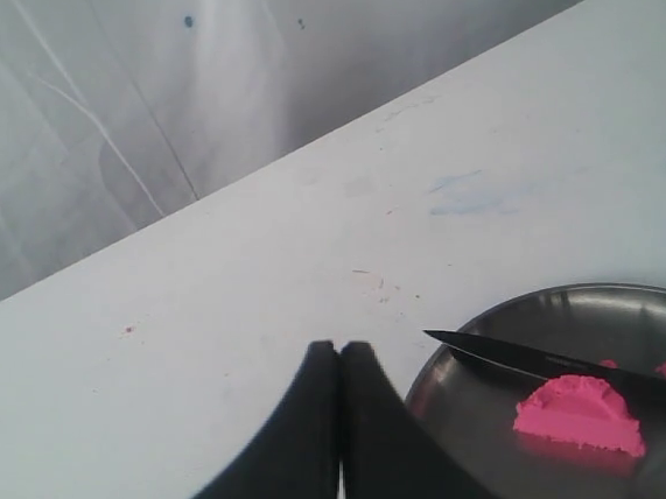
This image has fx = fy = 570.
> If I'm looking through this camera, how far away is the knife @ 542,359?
38.3 centimetres
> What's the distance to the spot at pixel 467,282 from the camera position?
46.6 centimetres
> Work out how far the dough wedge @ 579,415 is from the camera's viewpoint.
34.1 centimetres
